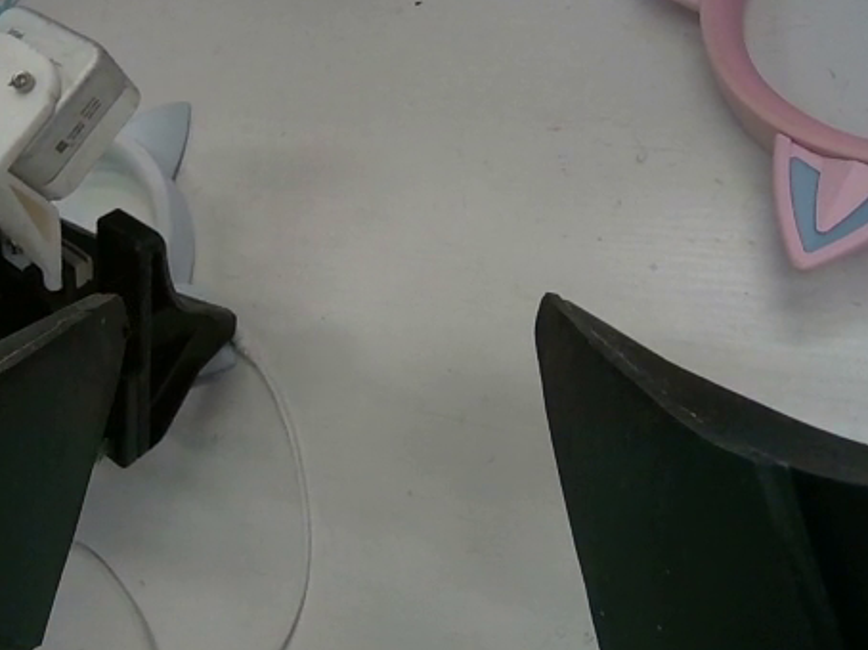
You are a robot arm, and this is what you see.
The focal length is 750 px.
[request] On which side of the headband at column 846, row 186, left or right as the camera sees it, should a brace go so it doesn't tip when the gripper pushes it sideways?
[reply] right
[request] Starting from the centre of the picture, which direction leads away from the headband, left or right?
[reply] left
